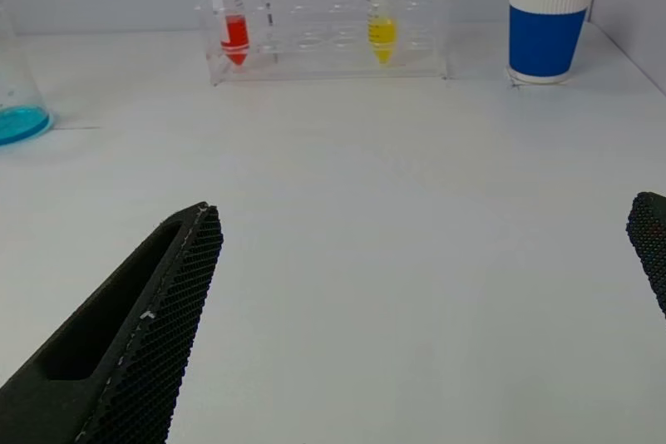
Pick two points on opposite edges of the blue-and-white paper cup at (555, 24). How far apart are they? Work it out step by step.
Real span ≈ 6.2 cm
Opposite edges: (510, 24), (582, 24)
Span in pixels = 582 - 510 = 72 px
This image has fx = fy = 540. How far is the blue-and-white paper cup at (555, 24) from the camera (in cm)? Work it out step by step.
Depth = focal length × real span / span in pixels = 540 × 6.2 / 72 = 46.5 cm
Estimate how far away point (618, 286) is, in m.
0.299
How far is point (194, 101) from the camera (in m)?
0.502
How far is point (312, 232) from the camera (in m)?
0.343
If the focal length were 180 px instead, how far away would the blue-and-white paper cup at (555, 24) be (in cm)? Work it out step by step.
Depth = focal length × real span / span in pixels = 180 × 6.2 / 72 = 15.5 cm
